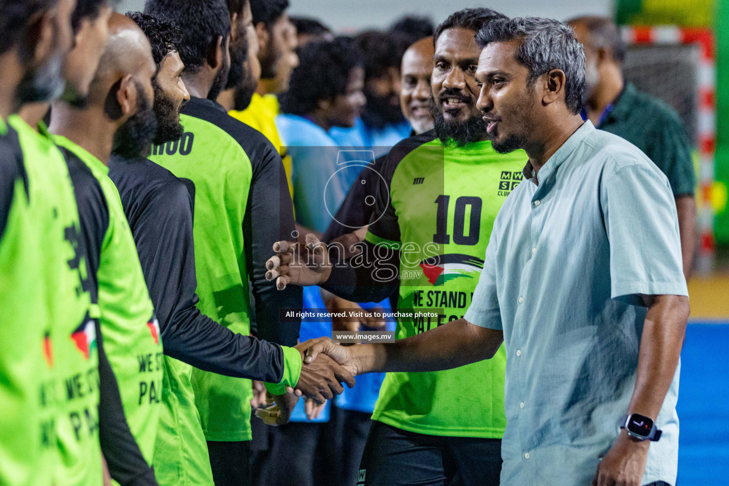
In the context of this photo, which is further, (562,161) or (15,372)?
(562,161)

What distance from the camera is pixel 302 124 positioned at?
971 centimetres

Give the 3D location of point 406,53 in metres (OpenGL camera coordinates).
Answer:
(0.19, 0.84, -8.50)

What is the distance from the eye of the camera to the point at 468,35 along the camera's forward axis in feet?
21.5

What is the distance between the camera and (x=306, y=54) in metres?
11.0

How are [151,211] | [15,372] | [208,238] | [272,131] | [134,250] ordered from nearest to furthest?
[15,372]
[134,250]
[151,211]
[208,238]
[272,131]

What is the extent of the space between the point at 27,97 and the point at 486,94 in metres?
2.40

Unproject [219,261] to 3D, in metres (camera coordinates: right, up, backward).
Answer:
(-0.45, -0.06, -5.99)

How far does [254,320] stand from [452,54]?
1122 millimetres

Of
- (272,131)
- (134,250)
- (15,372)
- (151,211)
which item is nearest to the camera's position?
(15,372)

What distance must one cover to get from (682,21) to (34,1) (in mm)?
32991

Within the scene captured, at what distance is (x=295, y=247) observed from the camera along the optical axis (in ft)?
19.8

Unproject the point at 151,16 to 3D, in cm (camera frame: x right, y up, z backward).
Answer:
(-63, 67, -569)

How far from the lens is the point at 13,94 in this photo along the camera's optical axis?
9.88 feet

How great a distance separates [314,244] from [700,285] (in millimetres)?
19165

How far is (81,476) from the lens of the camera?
335 centimetres

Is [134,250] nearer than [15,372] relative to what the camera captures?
No

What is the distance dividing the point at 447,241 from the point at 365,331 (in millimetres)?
401

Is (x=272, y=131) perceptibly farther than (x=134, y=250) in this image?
Yes

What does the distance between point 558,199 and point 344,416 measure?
443 centimetres

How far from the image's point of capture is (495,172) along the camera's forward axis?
254 inches

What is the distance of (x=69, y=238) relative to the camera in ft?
10.9

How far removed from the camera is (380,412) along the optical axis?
6550 mm
